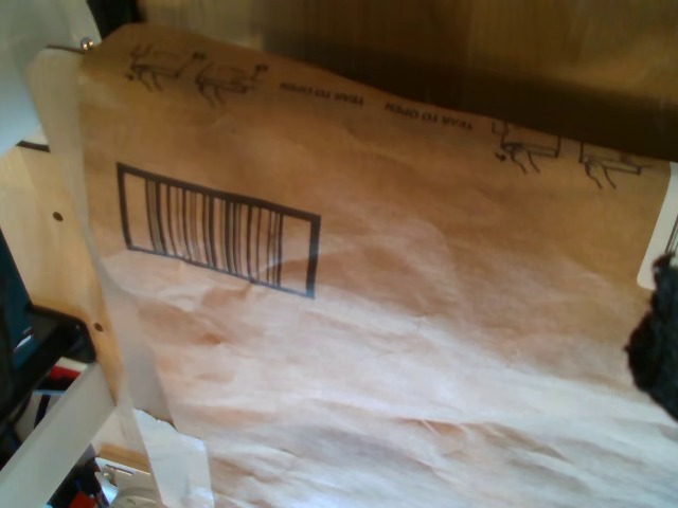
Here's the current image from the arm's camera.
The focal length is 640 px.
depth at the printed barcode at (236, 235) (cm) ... 21.8
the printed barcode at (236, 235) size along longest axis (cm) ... 7.3
